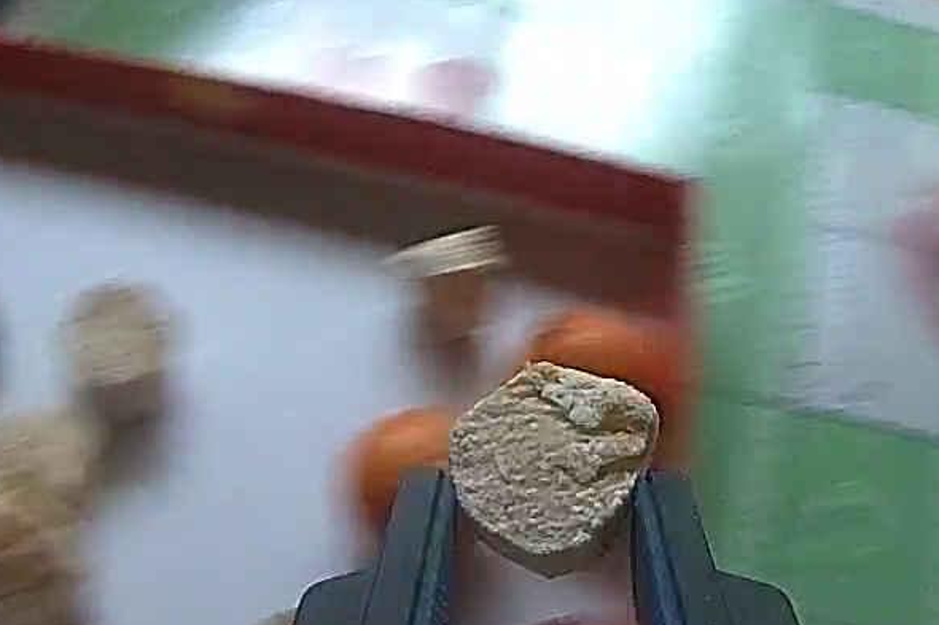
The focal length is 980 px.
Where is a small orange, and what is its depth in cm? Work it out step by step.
Pixel: (405, 442)
Edge pixels: (356, 498), (444, 408)
Span in pixels = sqrt((444 - 356)^2 + (498 - 408)^2) = 126 px
Real span: about 2.5 cm
Distance = focal length * real span / span in pixels = 980 * 2.5 / 126 = 19.4 cm
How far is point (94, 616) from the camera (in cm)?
18.0
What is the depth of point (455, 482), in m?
0.12
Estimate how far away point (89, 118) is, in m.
0.27
